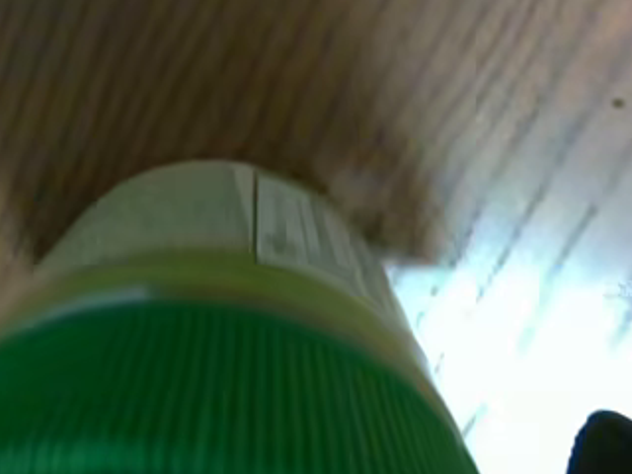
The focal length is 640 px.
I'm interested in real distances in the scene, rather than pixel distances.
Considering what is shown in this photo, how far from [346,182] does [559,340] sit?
0.181 ft

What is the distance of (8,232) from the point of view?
121mm

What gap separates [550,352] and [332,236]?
0.06m

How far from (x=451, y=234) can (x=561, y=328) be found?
0.03 m

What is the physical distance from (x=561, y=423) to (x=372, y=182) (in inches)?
2.67

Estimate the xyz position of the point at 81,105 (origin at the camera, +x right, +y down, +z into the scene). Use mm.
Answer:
(-43, -24, 114)

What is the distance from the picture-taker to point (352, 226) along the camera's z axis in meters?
0.12

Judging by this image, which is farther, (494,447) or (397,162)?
(494,447)

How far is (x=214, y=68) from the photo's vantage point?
4.49 inches

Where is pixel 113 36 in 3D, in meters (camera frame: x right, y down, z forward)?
(-0.036, -0.036, 0.111)

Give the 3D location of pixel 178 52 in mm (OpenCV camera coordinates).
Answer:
(-25, -33, 112)

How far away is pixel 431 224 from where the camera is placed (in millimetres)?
127

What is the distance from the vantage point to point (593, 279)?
0.13m

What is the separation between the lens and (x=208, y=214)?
9.7 cm

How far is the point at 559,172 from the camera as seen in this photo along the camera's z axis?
0.13 metres

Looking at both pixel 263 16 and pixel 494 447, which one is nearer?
pixel 263 16

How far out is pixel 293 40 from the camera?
0.373 feet

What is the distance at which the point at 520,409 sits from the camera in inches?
5.62
